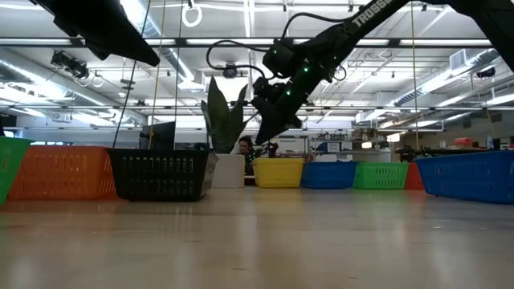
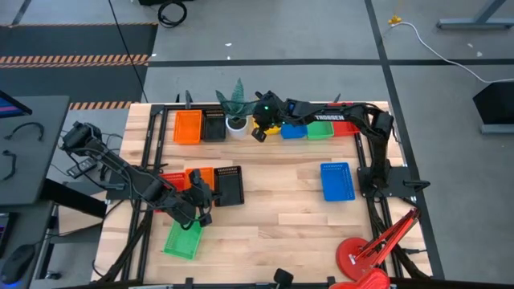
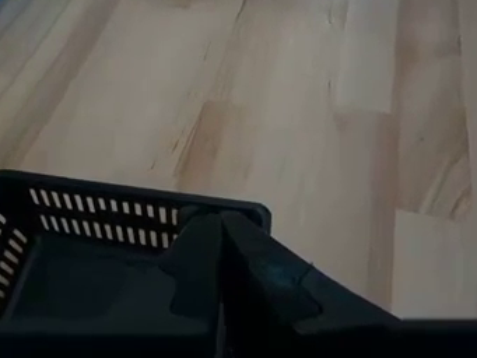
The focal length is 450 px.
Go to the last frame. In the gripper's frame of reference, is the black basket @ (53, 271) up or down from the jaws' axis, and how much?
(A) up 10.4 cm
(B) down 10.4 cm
B
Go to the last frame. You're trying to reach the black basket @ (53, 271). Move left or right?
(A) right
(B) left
B
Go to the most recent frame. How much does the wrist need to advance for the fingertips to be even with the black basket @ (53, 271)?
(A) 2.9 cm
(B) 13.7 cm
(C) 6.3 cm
B
